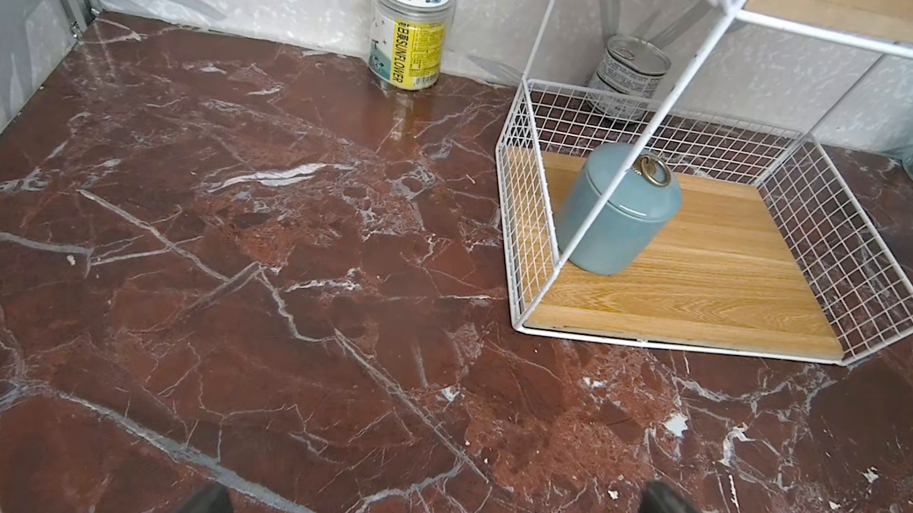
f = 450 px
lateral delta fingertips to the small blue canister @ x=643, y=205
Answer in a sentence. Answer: For the fingers to line up with the small blue canister @ x=643, y=205, the hand should shift 15.1 cm to the right.
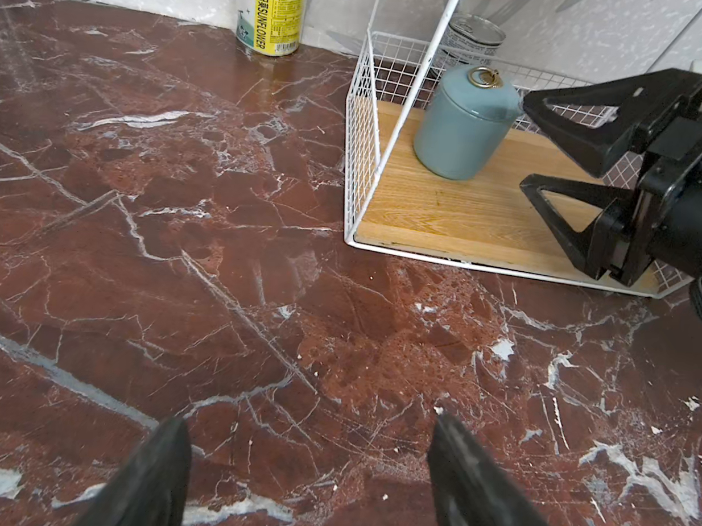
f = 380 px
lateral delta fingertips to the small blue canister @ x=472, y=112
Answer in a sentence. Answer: For the fingers to line up with the small blue canister @ x=472, y=112, the hand should shift 13.9 cm to the right.
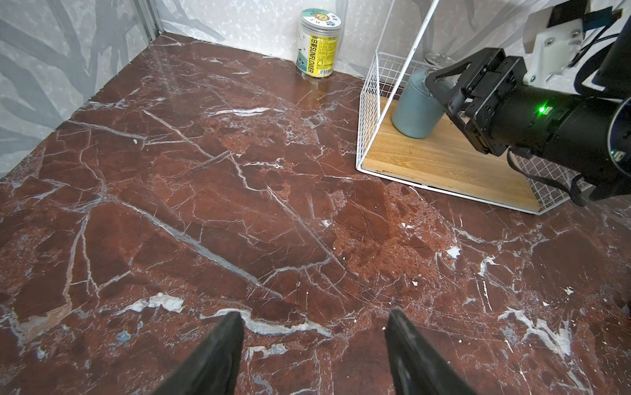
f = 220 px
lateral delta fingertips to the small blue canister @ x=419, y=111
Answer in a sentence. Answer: For the fingers to line up with the small blue canister @ x=419, y=111, the hand should shift 17.1 cm to the right.
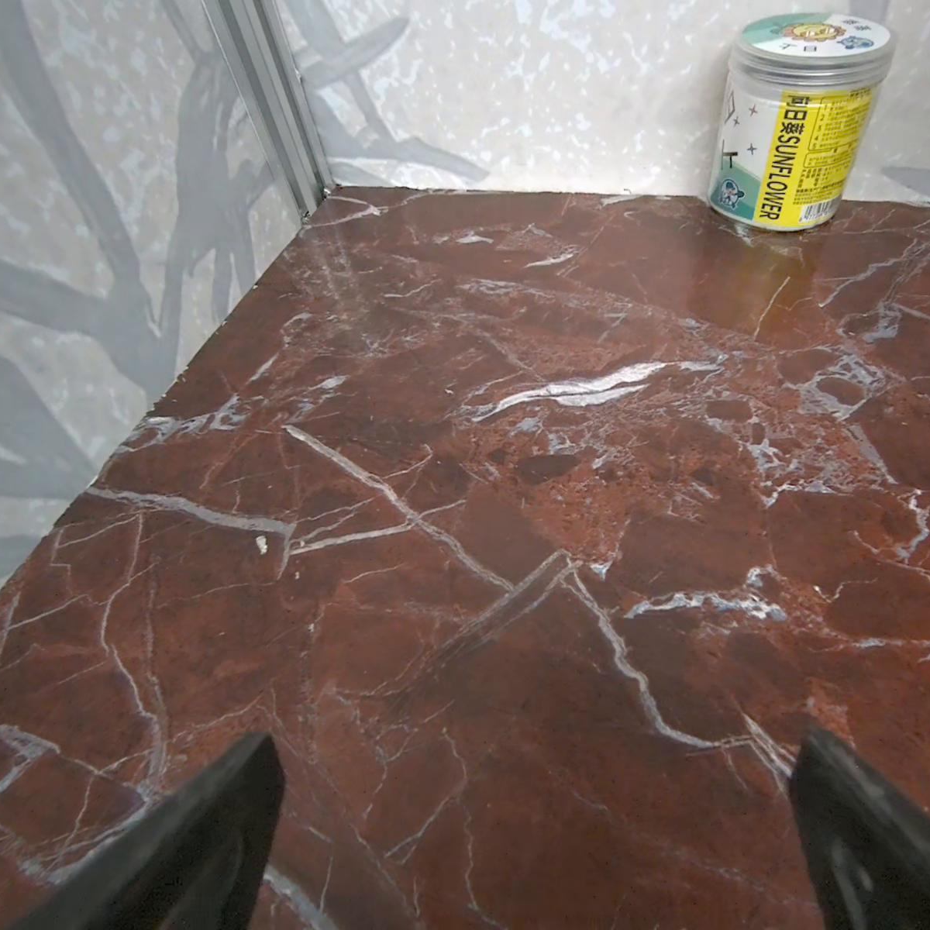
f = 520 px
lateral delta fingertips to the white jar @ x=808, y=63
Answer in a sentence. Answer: For the fingers to line up with the white jar @ x=808, y=63, the hand should shift 14.1 cm to the right.
